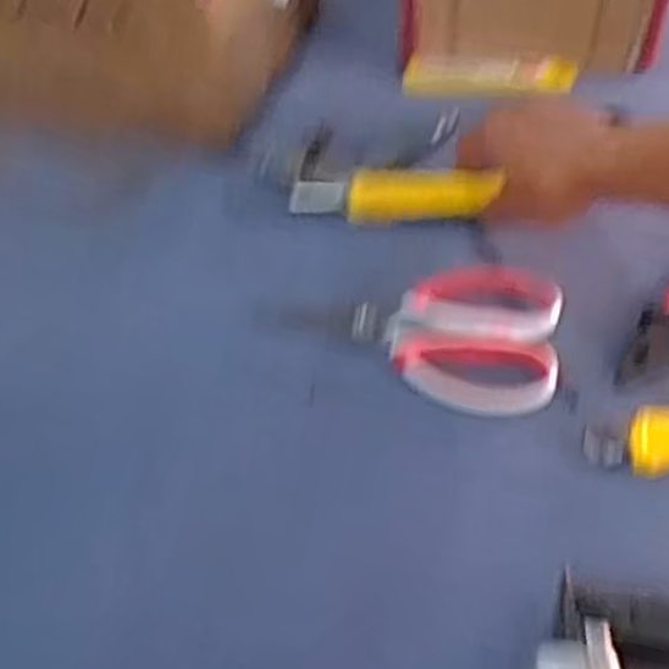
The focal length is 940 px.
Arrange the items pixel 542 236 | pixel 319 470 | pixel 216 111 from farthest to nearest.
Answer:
pixel 216 111, pixel 542 236, pixel 319 470

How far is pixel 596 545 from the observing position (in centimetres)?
48.5

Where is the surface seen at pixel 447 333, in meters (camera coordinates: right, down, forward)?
(0.067, 0.000, 0.560)

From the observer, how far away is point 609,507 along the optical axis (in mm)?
490

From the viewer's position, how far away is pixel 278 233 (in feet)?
2.09

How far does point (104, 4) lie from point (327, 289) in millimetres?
243

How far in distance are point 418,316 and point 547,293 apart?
0.08 m

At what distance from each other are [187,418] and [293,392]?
64mm

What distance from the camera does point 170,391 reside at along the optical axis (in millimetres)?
557

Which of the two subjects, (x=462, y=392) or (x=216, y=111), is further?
(x=216, y=111)

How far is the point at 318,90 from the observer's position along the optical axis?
0.78 meters

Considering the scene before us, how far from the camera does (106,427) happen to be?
0.55 m

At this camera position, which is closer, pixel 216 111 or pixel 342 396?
pixel 342 396

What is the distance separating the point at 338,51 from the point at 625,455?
0.43 metres

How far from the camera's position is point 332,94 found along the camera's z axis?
0.78 meters

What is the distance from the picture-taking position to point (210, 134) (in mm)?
725

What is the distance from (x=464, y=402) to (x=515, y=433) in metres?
0.03

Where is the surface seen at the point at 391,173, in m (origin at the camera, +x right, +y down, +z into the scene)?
(0.039, -0.109, 0.638)

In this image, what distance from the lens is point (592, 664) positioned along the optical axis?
0.39 m

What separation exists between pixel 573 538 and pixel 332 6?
52.2cm

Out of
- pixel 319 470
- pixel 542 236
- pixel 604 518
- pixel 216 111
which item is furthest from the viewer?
pixel 216 111

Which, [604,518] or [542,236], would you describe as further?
[542,236]

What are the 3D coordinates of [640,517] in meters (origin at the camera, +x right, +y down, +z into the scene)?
(0.158, 0.094, 0.486)
